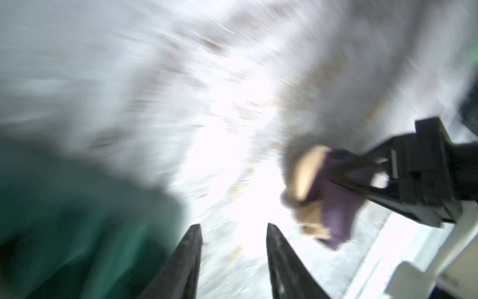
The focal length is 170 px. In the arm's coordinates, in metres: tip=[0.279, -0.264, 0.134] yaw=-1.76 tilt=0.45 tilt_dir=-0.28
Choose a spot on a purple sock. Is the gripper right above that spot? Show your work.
Purple sock: pixel (333, 204)
Where the gripper would land: (228, 179)
Error right in the picture: about 0.120 m
Error up in the picture: about -0.021 m
Picture right, in the arm's axes = (cos(yaw), sin(yaw)) = (cos(-1.76), sin(-1.76)) = (-0.188, -0.982)
Picture up, in the arm's axes = (-sin(yaw), cos(yaw)) = (0.982, -0.188)
Move = error right * picture right + error up * picture up = 0.120 * (-0.188, -0.982) + (-0.021) * (0.982, -0.188) = (-0.043, -0.114) m
New position = tip + move = (0.279, -0.264) + (-0.043, -0.114) = (0.236, -0.378) m
Length of the move = sqrt((-0.043)^2 + (-0.114)^2) = 0.122 m
Lined up (within 0.02 m)? 0.122 >= 0.02, so no
